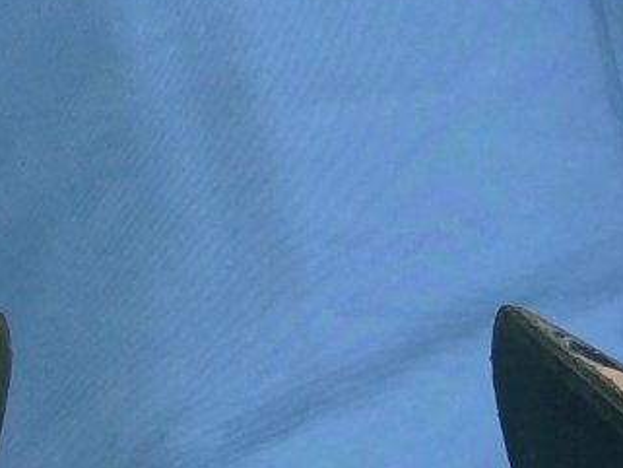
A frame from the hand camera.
Q: Depth of the spot at pixel (303, 189) from the viewer, in centimetres?
A: 30 centimetres
Q: what depth is the spot at pixel (420, 228) at
Measure in centimetres.
A: 32 centimetres
Q: Distance of the spot at pixel (433, 8) from the lens, in centimetres?
A: 33 centimetres
Q: What is the depth value of the spot at pixel (22, 158), in centimetres?
A: 26 centimetres
Q: What is the true 3D distance from the spot at pixel (530, 66) to the spot at pixel (478, 187), in centimetres?
A: 6 centimetres
Q: What's nearer the camera in this picture, the spot at pixel (309, 94) or the spot at pixel (530, 66)?
A: The spot at pixel (309, 94)
Q: Give me the depth of the spot at pixel (478, 187). Measure in centimetres.
A: 34 centimetres
